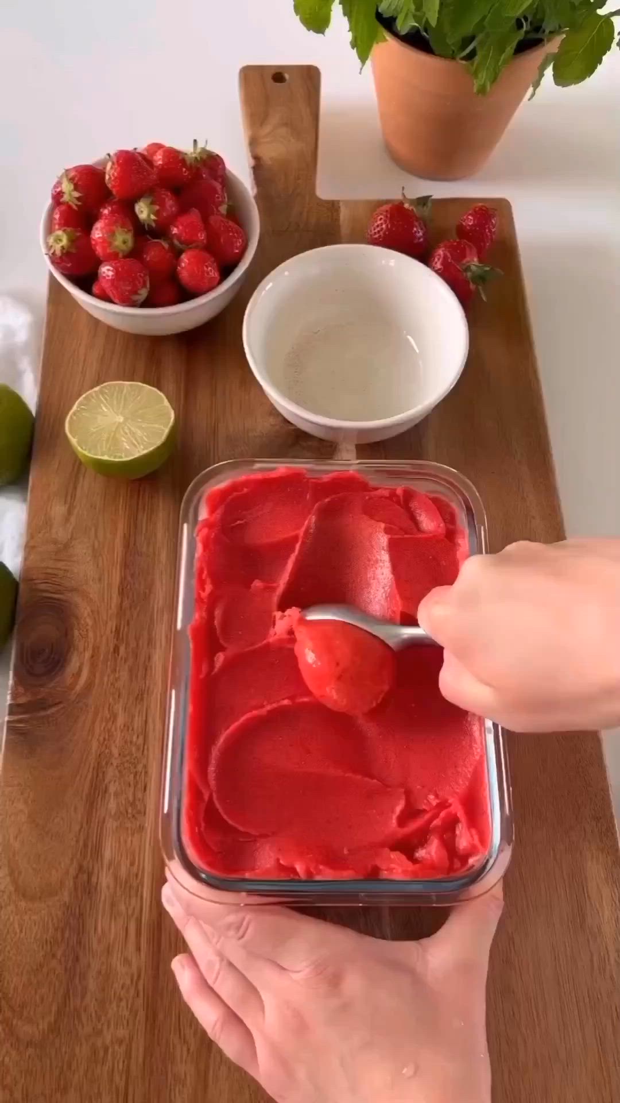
Along the viewing direction, how far away is the white ceramic bowl at (x=355, y=342)? Answer: 0.649 m
Checking: how far is the spot at (x=197, y=86) from the bowl of strawberries at (x=151, y=236)? Answer: 0.197 m
the depth at the glass food container at (x=180, y=715)? Answer: 0.553 m
How far back from the lens is the bowl of strawberries at (x=151, y=236)? Answer: 0.617 m
When you look at this picture and think about how far things are from the camera, which would you say is nearer, the spot at (x=197, y=86) or the green lime at (x=121, y=429)? Answer: the green lime at (x=121, y=429)
how much deeper in the frame is the spot at (x=54, y=339) than the metal spoon at (x=372, y=625) Answer: 0.113 m
Compute the depth of the spot at (x=345, y=812) in camera coordinates. Answer: 0.526 m
